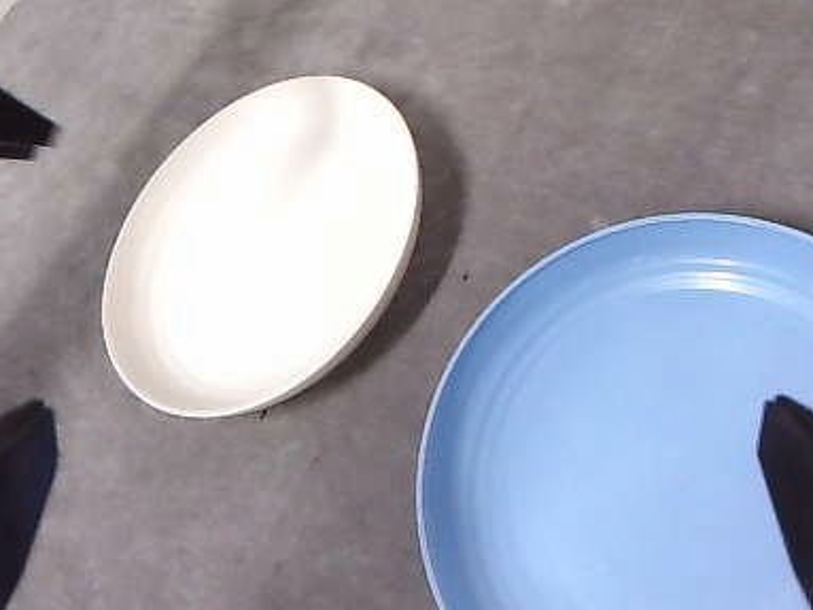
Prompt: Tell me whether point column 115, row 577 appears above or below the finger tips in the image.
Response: below

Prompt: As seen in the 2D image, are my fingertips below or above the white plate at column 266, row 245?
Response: below

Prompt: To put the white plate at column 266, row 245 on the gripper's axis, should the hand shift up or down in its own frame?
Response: down

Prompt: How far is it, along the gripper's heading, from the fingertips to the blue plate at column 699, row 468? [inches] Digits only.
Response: 7.5

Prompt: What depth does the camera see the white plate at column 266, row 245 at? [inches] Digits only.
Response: 20.8

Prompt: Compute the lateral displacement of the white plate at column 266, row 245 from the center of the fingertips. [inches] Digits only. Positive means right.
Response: -3.1

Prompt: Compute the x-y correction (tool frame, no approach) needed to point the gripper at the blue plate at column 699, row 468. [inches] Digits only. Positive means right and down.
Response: +4.2, +5.9

